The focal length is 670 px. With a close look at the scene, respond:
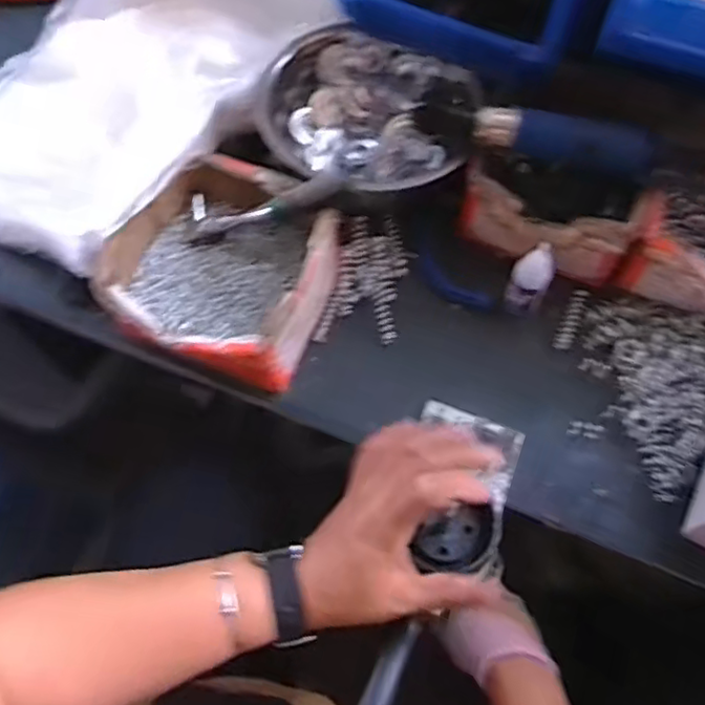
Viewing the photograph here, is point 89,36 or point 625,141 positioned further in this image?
point 89,36

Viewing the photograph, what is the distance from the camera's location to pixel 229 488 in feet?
3.477

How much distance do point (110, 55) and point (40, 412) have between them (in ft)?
1.526

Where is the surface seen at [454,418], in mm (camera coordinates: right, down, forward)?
(79, 50, 514)

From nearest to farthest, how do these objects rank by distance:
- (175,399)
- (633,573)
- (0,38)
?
(0,38) < (633,573) < (175,399)

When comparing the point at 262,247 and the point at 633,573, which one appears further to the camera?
the point at 633,573

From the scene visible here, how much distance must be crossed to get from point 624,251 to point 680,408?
0.412ft

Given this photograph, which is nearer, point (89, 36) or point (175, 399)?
point (89, 36)

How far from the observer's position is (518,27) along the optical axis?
0.594 m

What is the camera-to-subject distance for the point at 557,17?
490mm

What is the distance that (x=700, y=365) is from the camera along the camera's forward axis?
50.7cm

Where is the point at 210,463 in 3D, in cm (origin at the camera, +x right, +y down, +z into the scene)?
(-22.5, 17.5, 106.0)

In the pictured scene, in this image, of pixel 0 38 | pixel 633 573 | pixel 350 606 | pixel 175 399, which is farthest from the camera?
pixel 175 399

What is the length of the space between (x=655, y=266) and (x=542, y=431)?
0.152m

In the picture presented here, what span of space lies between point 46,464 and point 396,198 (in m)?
0.703

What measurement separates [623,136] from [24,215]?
49.2cm

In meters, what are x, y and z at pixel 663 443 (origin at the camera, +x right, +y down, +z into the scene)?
(0.228, 0.067, 0.491)

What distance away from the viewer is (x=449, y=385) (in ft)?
1.848

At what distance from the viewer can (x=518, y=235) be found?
529 mm

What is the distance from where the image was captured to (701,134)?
57.5 centimetres

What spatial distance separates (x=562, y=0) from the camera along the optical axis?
0.481 meters

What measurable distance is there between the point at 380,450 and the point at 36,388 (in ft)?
1.999

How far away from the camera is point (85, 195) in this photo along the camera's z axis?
1.940 ft
